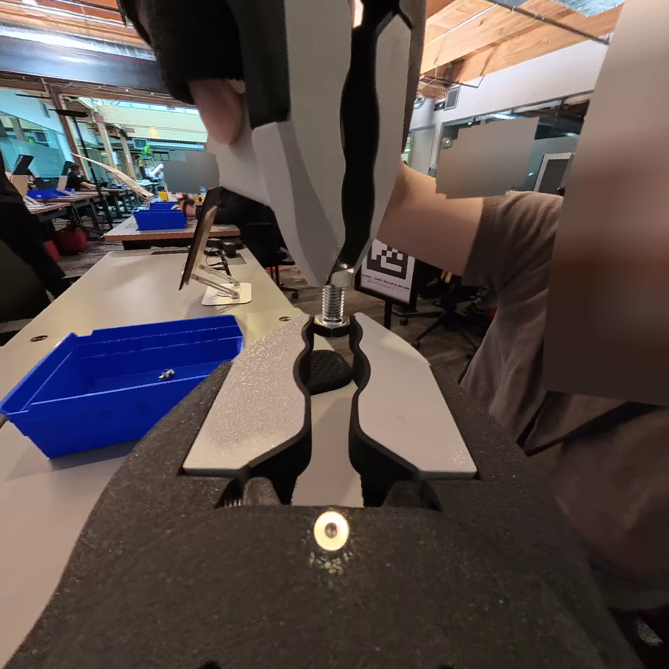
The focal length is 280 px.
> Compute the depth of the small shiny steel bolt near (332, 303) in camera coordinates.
124mm
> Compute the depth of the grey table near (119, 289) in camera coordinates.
1079mm
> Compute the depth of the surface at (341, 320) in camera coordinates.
129mm
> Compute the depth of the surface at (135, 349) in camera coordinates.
546mm
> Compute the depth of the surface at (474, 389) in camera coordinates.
456mm
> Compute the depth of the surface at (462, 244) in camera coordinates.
369mm
